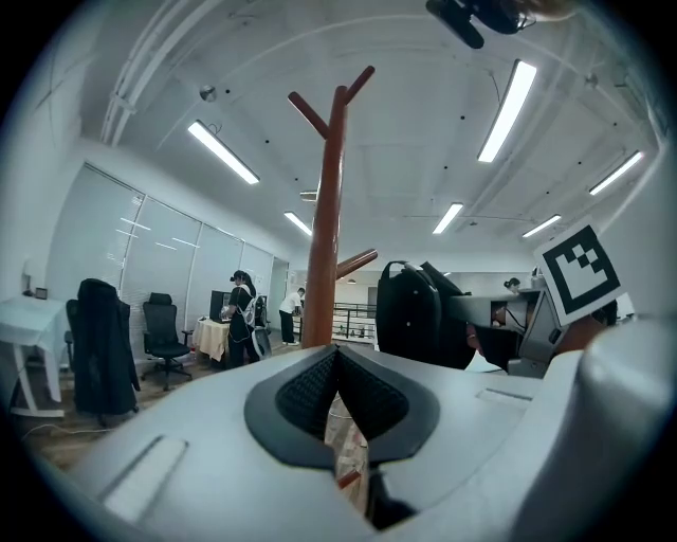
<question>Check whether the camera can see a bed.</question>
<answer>No</answer>
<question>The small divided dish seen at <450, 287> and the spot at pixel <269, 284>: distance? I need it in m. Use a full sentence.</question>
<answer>The camera can't see the small divided dish from here.</answer>
<question>Is there a coat stand in this image?</question>
<answer>Yes</answer>
